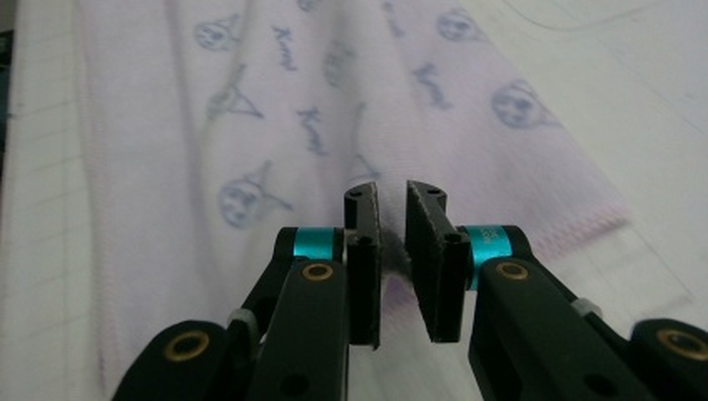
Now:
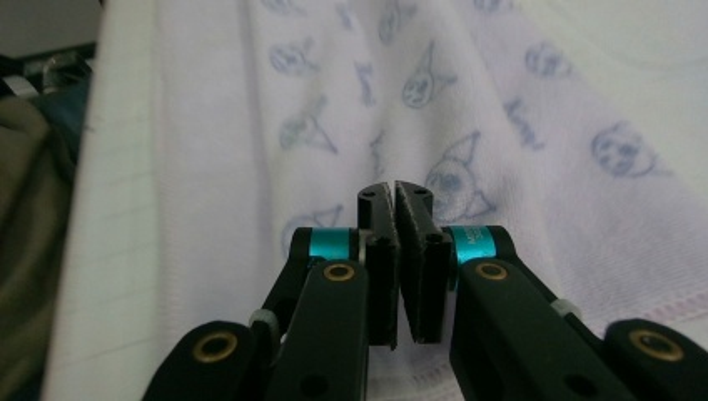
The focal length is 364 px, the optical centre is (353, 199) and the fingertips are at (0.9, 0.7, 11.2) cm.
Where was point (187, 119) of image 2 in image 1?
[114, 100]
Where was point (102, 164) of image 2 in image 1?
[26, 151]
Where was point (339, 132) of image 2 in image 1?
[264, 103]
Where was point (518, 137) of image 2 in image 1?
[427, 99]
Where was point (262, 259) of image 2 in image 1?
[196, 233]
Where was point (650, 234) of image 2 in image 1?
[536, 177]
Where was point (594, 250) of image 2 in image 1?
[493, 197]
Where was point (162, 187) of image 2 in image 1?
[92, 169]
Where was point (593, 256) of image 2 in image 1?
[492, 203]
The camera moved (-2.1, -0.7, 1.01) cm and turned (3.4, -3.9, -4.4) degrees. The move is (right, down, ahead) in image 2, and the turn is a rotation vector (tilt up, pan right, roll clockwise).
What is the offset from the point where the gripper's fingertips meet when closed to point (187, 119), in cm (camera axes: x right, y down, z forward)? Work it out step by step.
Same point in image 1: (114, 100)
Lens distortion: small
With the camera's turn undone = (114, 100) rotated by (-3.4, 3.9, 4.4) degrees = (158, 110)
Disparity in x = 158 - 187 = -29 px
Pixels from centre = 158 - 353 = -195 px
Depth = (focal length × move right - pixels from centre × move ahead) / disparity = (364 × (-2.1) - (-195) × 1.01) / (-29) = (-764.4 - (-196.95)) / (-29) = -567.45 / (-29) = 19.6 cm
Right of the camera = (x - centre x) × depth / focal length = (187 - 353) × 19.6 / 364 = -8.9 cm
Down from the camera = (y - centre y) × depth / focal length = (119 - 199) × 19.6 / 364 = -4.3 cm
Offset = (right, down, depth) - fingertips = (-8.9, -4.3, 19.6) - (0.9, 0.7, 11.2) = (-9.8, -5.0, 8.4) cm
If I closed now, would that point be between the fingertips? no
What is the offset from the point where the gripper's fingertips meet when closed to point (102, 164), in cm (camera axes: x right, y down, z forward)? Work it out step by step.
Same point in image 1: (26, 151)
Lens distortion: small
With the camera's turn undone = (26, 151) rotated by (-3.4, 3.9, 4.4) degrees = (74, 152)
Disparity in x = 74 - 102 = -28 px
Pixels from centre = 74 - 353 = -279 px
Depth = (focal length × move right - pixels from centre × move ahead) / disparity = (364 × (-2.1) - (-279) × 1.01) / (-28) = (-764.4 - (-281.79)) / (-28) = -482.61 / (-28) = 17.2 cm
Right of the camera = (x - centre x) × depth / focal length = (102 - 353) × 17.2 / 364 = -11.9 cm
Down from the camera = (y - centre y) × depth / focal length = (164 - 199) × 17.2 / 364 = -1.7 cm
Offset = (right, down, depth) - fingertips = (-11.9, -1.7, 17.2) - (0.9, 0.7, 11.2) = (-12.8, -2.4, 6.0) cm
If I closed now, would that point be between the fingertips? no
